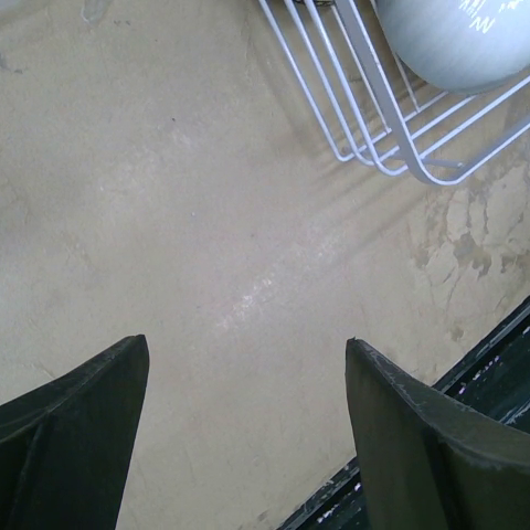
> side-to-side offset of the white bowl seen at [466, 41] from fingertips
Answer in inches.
5.1 in right
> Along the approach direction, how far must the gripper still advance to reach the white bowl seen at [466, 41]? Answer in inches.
8.7 in
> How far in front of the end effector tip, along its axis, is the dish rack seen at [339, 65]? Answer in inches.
9.0 in
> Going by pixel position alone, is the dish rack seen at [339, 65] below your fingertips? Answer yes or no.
no
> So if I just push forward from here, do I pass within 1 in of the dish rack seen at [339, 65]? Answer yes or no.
no
